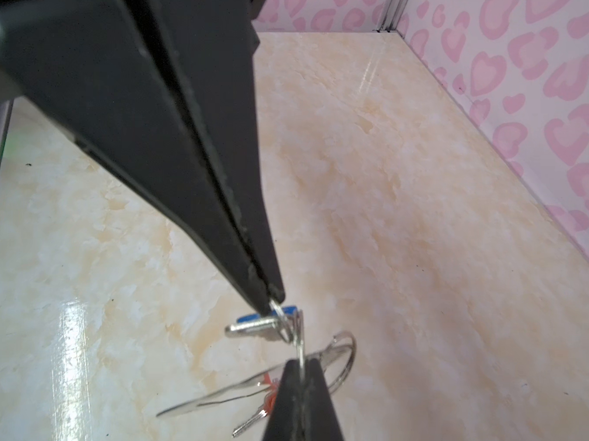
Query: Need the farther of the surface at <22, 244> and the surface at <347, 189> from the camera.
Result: the surface at <347, 189>
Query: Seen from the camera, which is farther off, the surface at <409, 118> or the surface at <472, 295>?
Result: the surface at <409, 118>
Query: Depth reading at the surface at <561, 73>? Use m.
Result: about 0.423 m
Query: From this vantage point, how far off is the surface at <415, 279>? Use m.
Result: about 0.351 m
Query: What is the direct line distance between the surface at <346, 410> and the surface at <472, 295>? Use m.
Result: about 0.201 m
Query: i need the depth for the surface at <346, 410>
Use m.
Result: about 0.273 m
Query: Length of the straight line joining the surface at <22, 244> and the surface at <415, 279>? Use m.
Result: about 0.421 m
